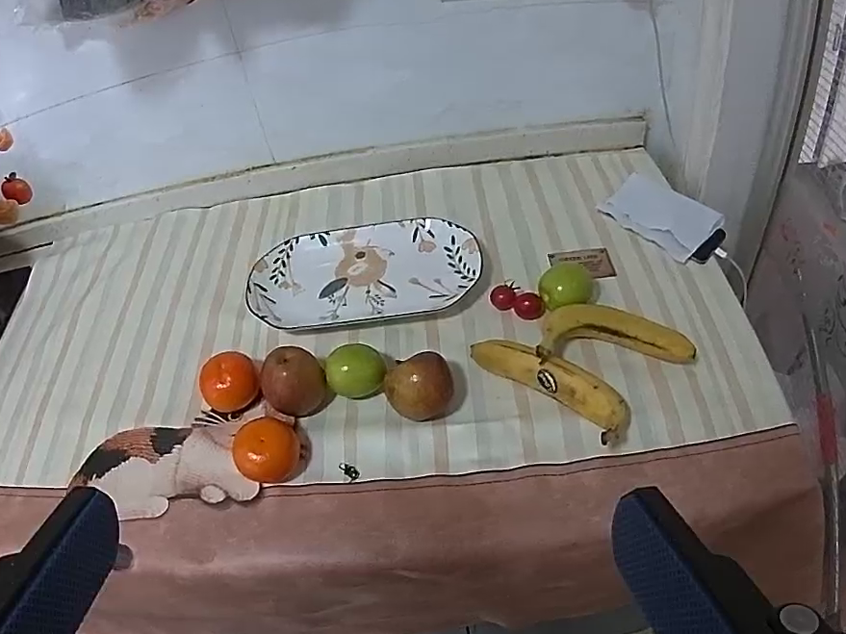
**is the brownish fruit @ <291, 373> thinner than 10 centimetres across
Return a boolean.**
True

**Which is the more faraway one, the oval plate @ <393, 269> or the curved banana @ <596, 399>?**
The oval plate.

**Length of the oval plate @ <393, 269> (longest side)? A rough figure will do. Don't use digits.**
Twenty-eight centimetres.

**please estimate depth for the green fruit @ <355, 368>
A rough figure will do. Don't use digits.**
Fifty-seven centimetres.

